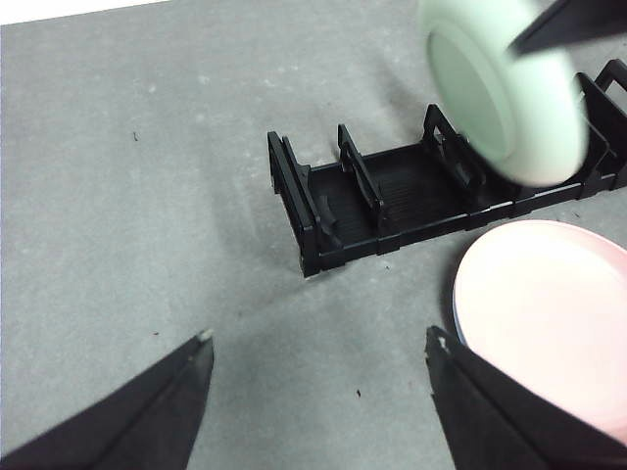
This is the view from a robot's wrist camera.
Between saying the pink plate at (x=549, y=313) is on the photo's right and saying it is on the photo's left, which is accurate, the second or the first?
=> the first
To lose sight of the pink plate at (x=549, y=313) as quickly as possible by panning, which way should the camera go, right or left?
=> left
